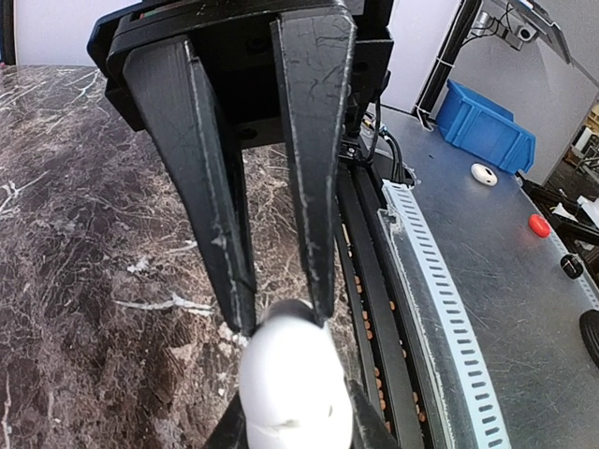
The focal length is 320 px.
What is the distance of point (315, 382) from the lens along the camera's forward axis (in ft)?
0.202

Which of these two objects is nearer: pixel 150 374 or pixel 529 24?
pixel 150 374

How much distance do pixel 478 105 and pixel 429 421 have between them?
1.978ft

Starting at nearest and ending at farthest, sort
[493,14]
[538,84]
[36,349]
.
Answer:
[36,349] → [493,14] → [538,84]

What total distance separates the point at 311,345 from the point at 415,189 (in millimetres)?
401

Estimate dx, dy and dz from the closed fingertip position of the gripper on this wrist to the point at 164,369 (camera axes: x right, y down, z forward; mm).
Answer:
(-83, 36, 86)

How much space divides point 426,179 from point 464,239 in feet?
0.421

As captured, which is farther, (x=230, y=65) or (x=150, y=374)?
(x=150, y=374)

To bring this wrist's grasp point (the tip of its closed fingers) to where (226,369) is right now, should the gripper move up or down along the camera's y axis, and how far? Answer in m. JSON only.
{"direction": "down", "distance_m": 0.039}

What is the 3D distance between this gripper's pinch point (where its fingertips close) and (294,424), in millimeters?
41

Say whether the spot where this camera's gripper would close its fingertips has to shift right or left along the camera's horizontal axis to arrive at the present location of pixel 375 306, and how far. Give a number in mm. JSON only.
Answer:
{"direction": "right", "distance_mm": 68}

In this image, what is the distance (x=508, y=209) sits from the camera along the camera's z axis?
48.1 centimetres

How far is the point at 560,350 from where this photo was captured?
26.5 centimetres

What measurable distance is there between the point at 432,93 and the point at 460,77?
0.253m

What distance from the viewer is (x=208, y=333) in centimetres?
20.6

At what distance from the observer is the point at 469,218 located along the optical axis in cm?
41.2

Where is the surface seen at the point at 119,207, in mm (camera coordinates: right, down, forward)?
(-158, -17, 265)

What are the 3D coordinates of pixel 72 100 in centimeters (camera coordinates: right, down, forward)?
(-33.3, -19.1, 38.4)

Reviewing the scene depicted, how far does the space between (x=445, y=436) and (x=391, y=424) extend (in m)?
0.181

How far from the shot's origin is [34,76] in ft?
1.392

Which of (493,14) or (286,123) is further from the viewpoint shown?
(493,14)

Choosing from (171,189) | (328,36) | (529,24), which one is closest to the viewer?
(328,36)

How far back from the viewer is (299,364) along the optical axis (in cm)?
6.4

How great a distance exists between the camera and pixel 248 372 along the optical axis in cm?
6.4

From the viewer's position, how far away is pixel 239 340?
208mm

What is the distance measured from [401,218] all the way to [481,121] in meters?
0.405

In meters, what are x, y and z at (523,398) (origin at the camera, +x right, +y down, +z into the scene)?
(0.214, 0.159, 0.212)
